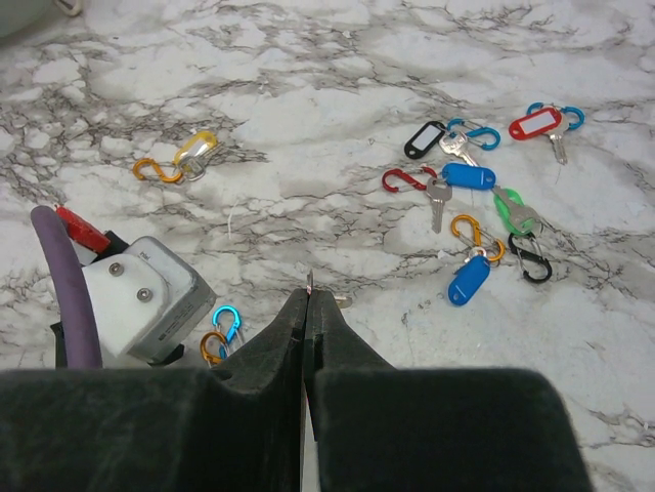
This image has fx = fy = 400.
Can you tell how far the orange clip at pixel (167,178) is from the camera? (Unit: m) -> 0.397 meters.
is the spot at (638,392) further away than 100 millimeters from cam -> Yes.
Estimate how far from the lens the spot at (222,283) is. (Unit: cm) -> 35.4 centimeters.
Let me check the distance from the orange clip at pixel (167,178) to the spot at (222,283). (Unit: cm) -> 12.7 centimeters.
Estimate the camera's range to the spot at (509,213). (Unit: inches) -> 13.9 inches.
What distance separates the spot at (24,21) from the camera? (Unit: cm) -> 47.0 centimeters.
